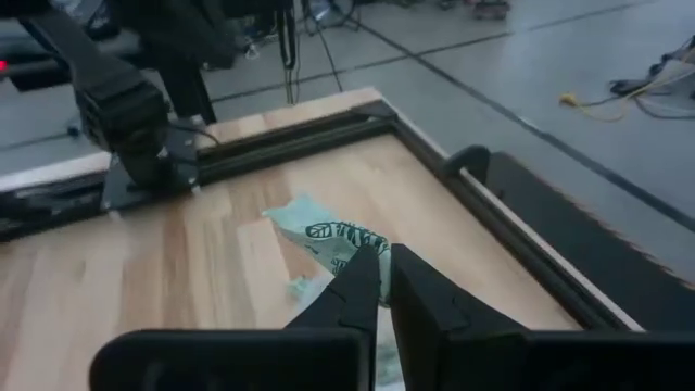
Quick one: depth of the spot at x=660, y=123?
About 2.092 meters.

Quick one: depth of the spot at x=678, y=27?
About 3.139 meters.

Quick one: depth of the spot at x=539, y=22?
About 3.458 meters.

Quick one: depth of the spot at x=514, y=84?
About 2.605 meters.

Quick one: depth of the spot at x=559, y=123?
About 2.173 meters.

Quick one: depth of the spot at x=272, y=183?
About 0.498 meters.

